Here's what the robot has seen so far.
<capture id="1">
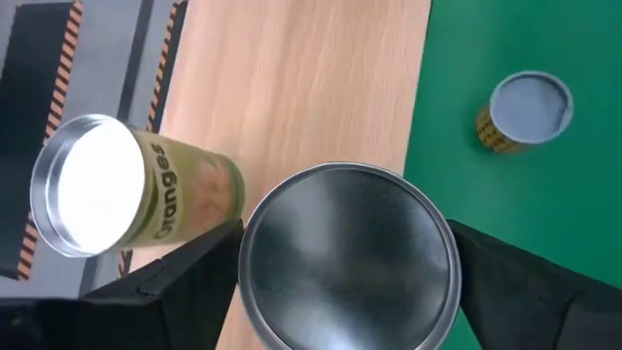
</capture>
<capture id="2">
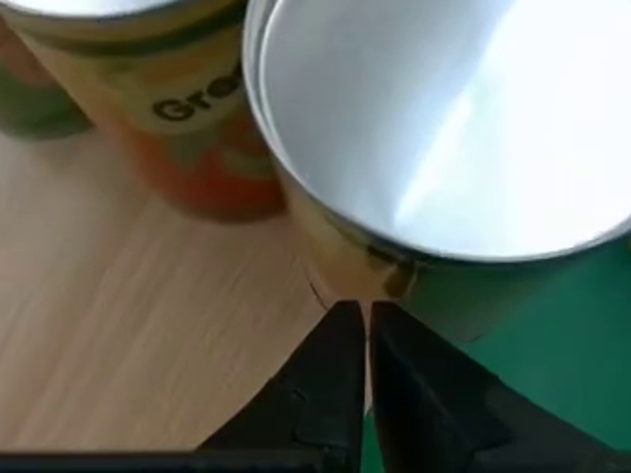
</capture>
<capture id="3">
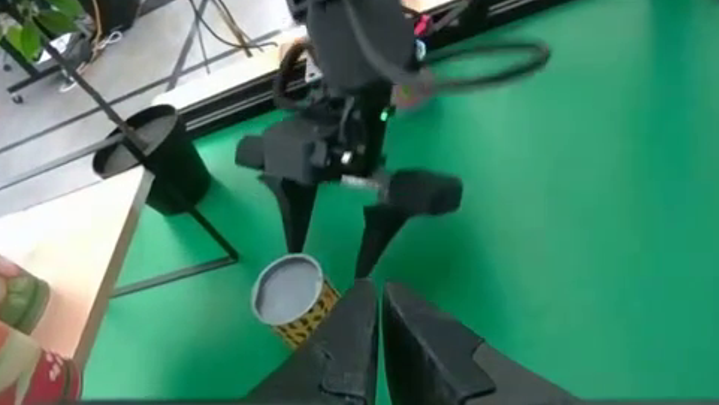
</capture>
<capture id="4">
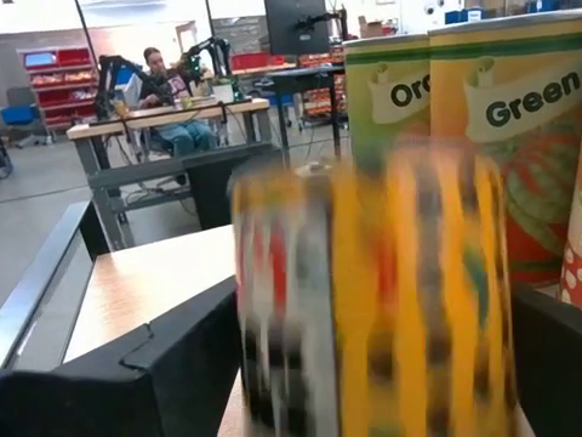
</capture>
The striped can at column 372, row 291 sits 63 millimetres from the camera.
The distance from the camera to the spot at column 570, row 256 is 118 millimetres.
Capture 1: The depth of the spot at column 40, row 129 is 1616 millimetres.
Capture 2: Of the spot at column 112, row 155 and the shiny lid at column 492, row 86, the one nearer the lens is the shiny lid at column 492, row 86.
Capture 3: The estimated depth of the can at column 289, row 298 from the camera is 375 millimetres.
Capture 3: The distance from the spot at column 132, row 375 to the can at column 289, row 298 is 203 millimetres.
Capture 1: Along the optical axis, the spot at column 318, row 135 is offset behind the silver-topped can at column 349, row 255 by 124 millimetres.
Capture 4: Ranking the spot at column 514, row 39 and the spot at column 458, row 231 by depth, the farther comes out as the spot at column 514, row 39.
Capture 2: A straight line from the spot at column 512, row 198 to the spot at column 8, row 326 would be 152 millimetres long.
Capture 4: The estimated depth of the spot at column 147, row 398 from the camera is 60 millimetres.
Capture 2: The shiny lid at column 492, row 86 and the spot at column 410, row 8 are 18 millimetres apart.
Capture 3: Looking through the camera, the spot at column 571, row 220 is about 389 millimetres away.
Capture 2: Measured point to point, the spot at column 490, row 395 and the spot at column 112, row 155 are 152 millimetres apart.
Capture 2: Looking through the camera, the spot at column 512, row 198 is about 84 millimetres away.
